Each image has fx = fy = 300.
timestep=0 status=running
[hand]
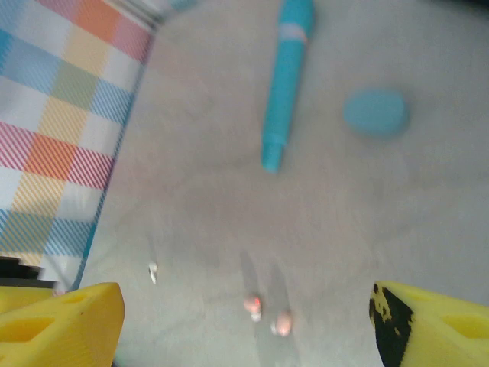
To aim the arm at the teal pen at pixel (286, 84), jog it 5.1 cm right and 2.1 cm up.
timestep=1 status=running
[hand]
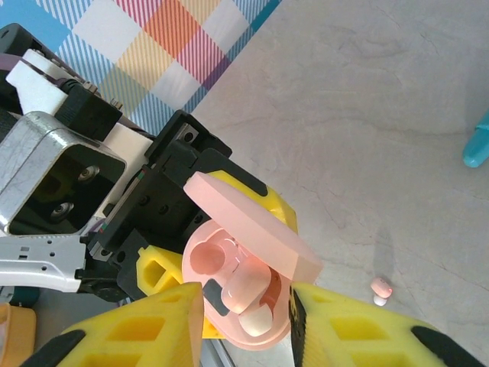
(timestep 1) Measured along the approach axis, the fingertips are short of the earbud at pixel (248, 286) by 1.6 cm.
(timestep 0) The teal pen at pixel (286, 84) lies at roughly 36.1 cm from the camera.
